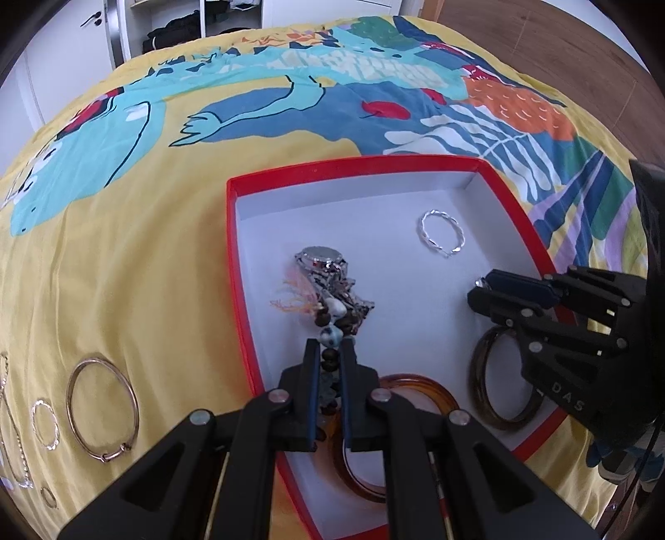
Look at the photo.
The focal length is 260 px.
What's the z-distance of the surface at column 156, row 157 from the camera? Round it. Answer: Approximately 18 cm.
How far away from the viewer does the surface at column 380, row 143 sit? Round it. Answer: Approximately 22 cm.
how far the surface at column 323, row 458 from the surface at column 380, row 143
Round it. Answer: Approximately 25 cm.
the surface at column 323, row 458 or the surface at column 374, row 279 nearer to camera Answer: The surface at column 323, row 458.
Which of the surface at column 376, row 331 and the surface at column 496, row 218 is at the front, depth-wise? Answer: The surface at column 376, row 331.
